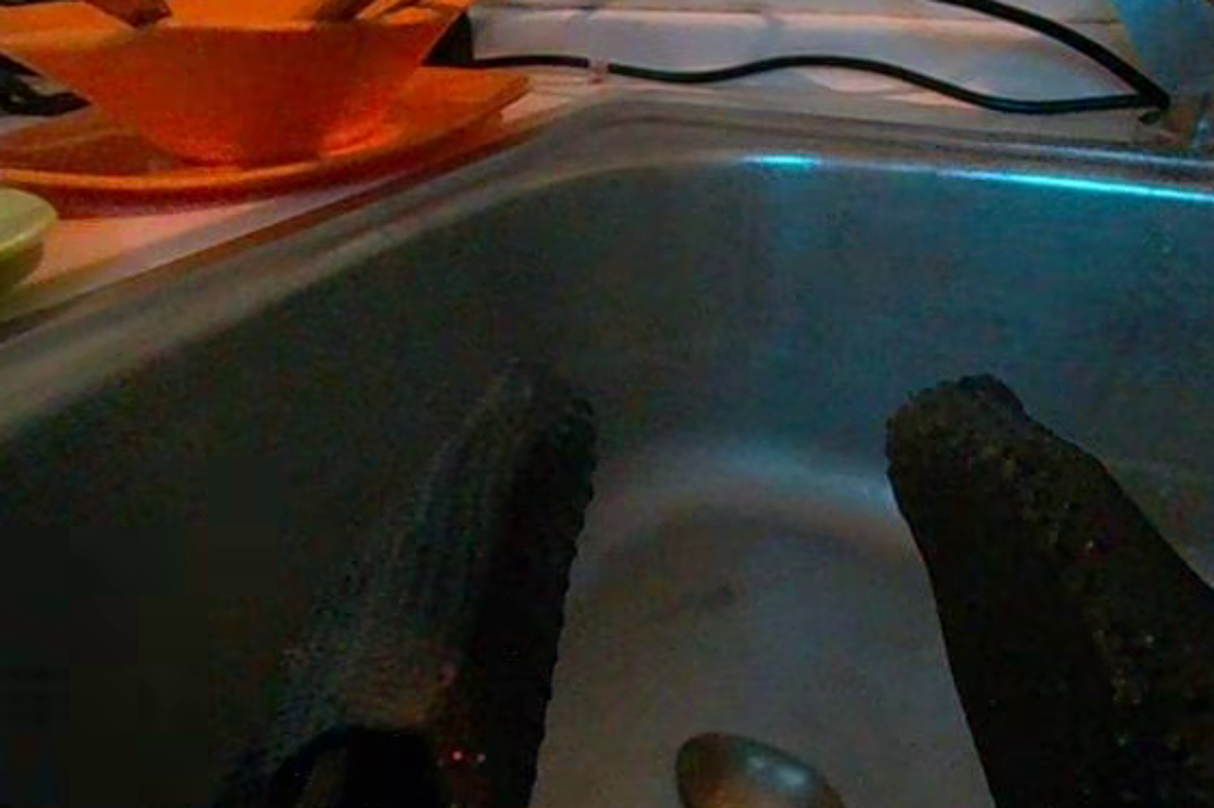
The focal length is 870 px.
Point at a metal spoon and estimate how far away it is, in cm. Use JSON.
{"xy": [759, 802], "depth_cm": 28.9}
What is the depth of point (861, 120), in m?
0.39
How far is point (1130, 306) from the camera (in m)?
0.32
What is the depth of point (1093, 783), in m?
0.07
